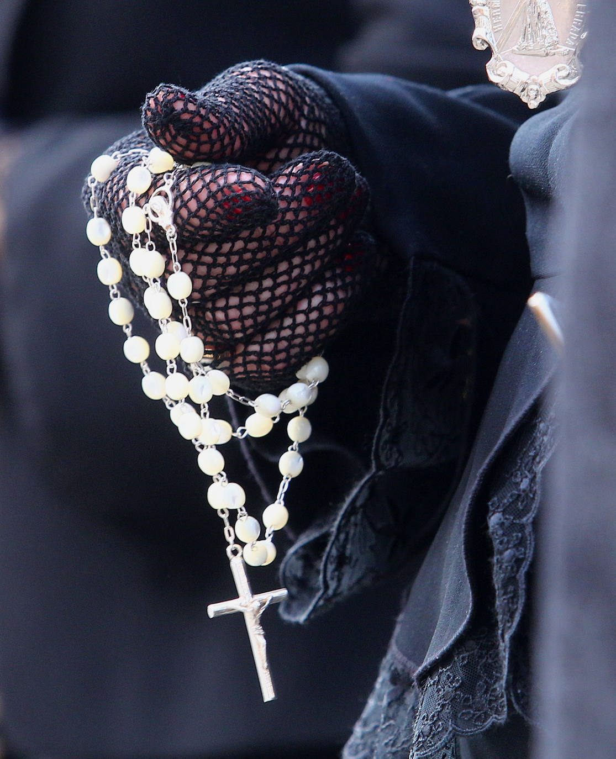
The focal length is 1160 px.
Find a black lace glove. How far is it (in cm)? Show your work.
Location: (256, 216)
Edges: (224, 73), (290, 375)
Size in pixels = √((290 − 224)² + (375 − 73)²) = 309 px
Real size ≈ 9.0 cm
Distance = focal length × real size / size in pixels = 1160 × 9.0 / 309 = 33.8 cm
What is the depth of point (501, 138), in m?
0.388
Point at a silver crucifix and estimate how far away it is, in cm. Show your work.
Location: (251, 619)
Edges: (233, 554), (271, 700)
Size in pixels = √((271 − 233)² + (700 − 554)²) = 151 px
Real size ≈ 4.6 cm
Distance = focal length × real size / size in pixels = 1160 × 4.6 / 151 = 35.3 cm
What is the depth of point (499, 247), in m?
0.382
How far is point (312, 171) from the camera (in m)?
0.332
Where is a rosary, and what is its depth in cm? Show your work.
Location: (200, 379)
Edges: (116, 154), (272, 697)
Size in pixels = √((272 − 116)² + (697 − 154)²) = 565 px
Real size ≈ 16.9 cm
Distance = focal length × real size / size in pixels = 1160 × 16.9 / 565 = 34.7 cm
